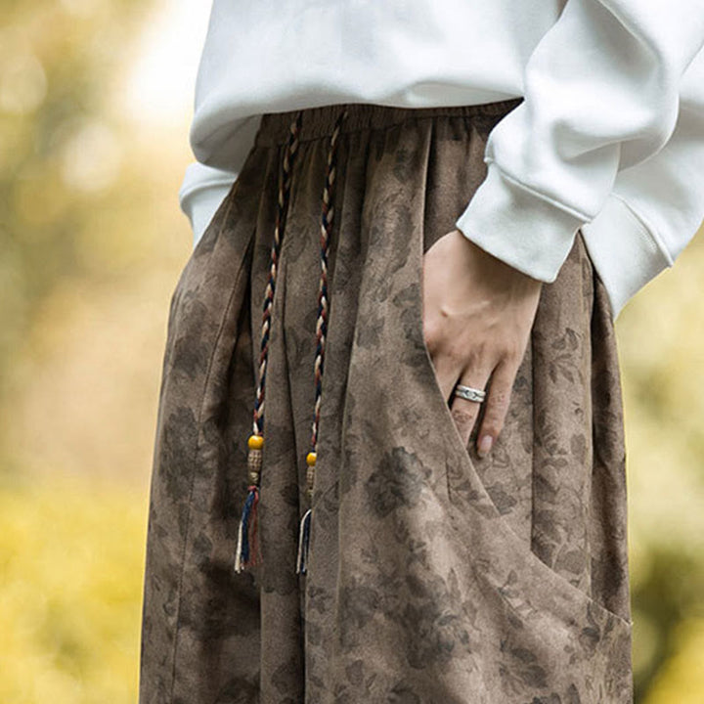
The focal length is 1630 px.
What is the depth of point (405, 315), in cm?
109.9
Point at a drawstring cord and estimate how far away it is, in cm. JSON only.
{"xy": [254, 441], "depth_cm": 120.5}
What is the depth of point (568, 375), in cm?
114.5
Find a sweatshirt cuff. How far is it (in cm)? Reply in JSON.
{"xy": [519, 225], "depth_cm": 107.5}
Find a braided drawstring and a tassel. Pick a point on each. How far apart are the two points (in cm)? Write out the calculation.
Braided drawstring: pixel (320, 336), depth ≈ 117.5 cm
Tassel: pixel (250, 510), depth ≈ 119.5 cm
Difference in the image plane ≈ 13.8 cm
Depth difference = 119.5 - 117.5 = 2.0 cm
Straight-line distance = sqrt(difference in the image plane^2 + depth difference^2) = sqrt(13.8^2 + 2.0^2) = 13.9 cm
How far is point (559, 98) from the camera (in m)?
1.068
